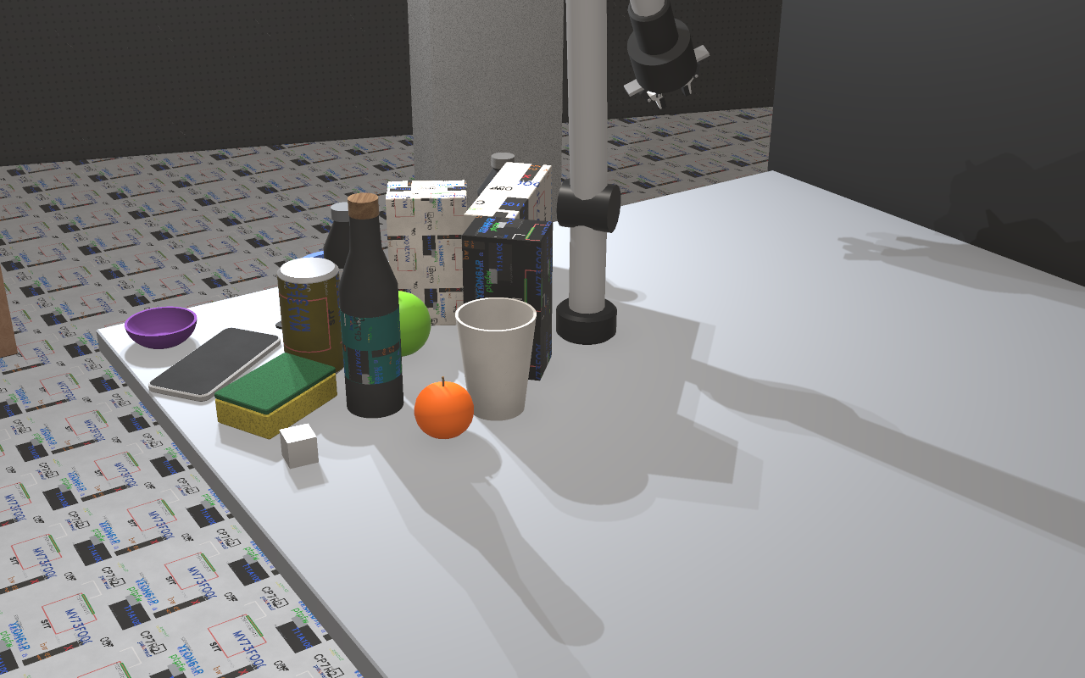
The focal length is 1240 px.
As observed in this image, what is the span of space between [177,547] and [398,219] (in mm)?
1237

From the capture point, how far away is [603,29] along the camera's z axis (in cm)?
128.4

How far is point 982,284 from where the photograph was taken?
1.615 m

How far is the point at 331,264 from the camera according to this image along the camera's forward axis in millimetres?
1343

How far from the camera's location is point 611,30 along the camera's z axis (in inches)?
195.33

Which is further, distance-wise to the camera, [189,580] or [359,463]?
[189,580]

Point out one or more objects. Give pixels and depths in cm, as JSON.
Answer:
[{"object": "can", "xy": [311, 310], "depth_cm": 132.3}, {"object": "sponge", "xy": [275, 395], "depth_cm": 125.8}]

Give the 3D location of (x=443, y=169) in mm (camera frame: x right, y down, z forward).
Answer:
(-217, -374, 2725)

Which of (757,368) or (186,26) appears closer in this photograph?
(757,368)

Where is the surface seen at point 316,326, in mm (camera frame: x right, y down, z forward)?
(-243, -13, 1332)

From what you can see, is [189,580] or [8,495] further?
[8,495]

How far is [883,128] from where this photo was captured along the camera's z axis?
1.822m

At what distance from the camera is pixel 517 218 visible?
1.379 meters

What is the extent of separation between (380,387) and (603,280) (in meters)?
0.312

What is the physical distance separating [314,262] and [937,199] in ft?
3.034

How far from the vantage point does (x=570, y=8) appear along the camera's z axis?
1271 millimetres

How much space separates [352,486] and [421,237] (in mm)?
376

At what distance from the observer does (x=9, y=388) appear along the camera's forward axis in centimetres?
297.9
